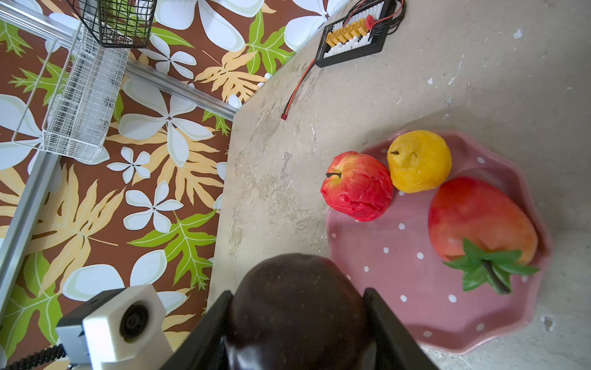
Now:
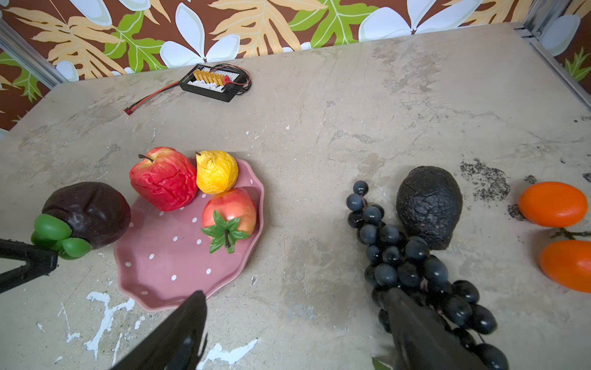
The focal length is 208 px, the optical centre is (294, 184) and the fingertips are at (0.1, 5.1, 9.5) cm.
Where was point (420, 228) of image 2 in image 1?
out of view
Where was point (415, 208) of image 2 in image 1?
out of view
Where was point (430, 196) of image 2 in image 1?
out of view
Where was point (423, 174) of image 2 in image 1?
out of view
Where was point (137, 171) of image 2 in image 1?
[330, 191]
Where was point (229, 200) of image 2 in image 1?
[475, 214]
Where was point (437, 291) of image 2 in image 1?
out of view
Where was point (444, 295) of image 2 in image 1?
out of view
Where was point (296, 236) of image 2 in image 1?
out of view
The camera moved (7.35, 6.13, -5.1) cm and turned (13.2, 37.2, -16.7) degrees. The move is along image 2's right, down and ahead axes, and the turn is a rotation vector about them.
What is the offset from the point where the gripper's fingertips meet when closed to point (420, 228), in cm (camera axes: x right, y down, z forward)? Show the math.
In image 1: out of view, so can't triangulate
Depth by eye ≈ 20.2 cm
Right of the camera ≈ 12.3 cm
Down from the camera ≈ 4.0 cm
Offset = (right, down, depth) - fingertips = (12.3, 4.0, 20.2) - (0.1, 5.1, 9.5) = (12.2, -1.1, 10.7) cm
Between the fingers? no
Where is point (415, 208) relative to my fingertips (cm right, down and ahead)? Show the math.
In image 1: out of view, so can't triangulate
Depth by eye ≈ 20.4 cm
Right of the camera ≈ 11.9 cm
Down from the camera ≈ 2.2 cm
Offset = (right, down, depth) - fingertips = (11.9, 2.2, 20.4) - (0.1, 5.1, 9.5) = (11.8, -2.9, 10.9) cm
Between the fingers? no
